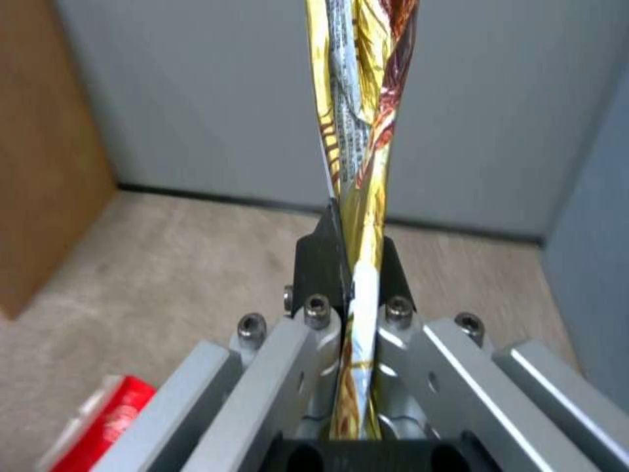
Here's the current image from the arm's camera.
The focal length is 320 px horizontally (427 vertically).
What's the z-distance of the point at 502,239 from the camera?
I'd say 0.635 m.
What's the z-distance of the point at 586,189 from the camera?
I'd say 0.514 m.
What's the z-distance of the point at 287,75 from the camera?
I'd say 0.567 m.
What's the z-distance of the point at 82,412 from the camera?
I'd say 0.414 m.
